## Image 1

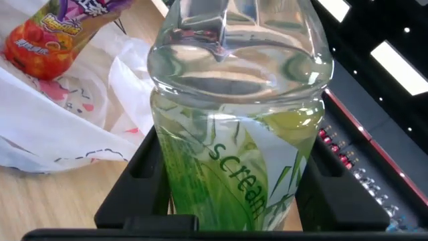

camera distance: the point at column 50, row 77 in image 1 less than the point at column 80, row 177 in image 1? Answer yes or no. no
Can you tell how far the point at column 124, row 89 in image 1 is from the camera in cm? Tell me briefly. It's about 27.2 centimetres away.
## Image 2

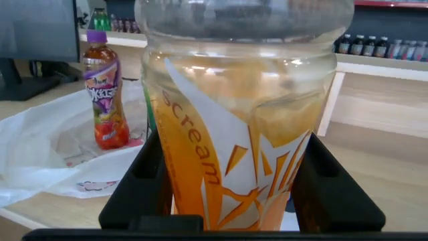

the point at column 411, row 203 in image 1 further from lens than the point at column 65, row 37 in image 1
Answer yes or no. yes
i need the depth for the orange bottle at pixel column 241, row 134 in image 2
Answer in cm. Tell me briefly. Maybe 6.5 centimetres.
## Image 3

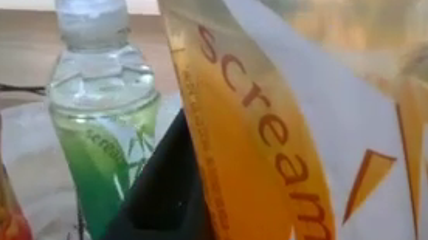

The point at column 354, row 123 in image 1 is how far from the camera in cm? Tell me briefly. Roughly 175.2 centimetres.
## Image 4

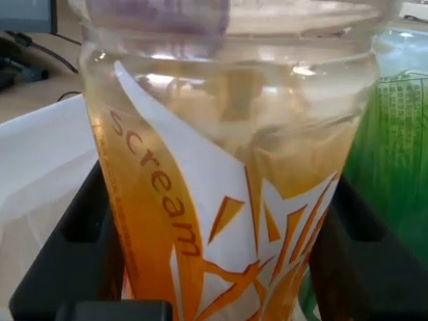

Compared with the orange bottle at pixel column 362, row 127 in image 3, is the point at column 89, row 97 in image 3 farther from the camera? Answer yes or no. yes
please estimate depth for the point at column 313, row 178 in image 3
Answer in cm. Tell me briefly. About 6.7 centimetres.
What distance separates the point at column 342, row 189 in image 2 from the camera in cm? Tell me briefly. Maybe 7.3 centimetres.
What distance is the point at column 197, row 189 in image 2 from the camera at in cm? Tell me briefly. I'd estimate 7.7 centimetres.
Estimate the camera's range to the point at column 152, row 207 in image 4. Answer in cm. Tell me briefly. I'd say 7.1 centimetres.
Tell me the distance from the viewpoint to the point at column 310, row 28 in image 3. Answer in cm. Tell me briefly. It's roughly 6.1 centimetres from the lens.
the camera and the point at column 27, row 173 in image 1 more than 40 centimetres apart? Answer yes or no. no
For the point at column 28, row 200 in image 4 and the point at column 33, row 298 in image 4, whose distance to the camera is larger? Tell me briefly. The point at column 28, row 200 in image 4 is further.
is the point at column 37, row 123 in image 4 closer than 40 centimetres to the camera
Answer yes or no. yes
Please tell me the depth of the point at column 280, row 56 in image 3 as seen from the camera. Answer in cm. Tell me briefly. The point at column 280, row 56 in image 3 sits about 6.2 centimetres away.
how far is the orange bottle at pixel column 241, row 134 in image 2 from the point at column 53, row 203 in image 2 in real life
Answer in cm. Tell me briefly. Close to 36.7 centimetres.
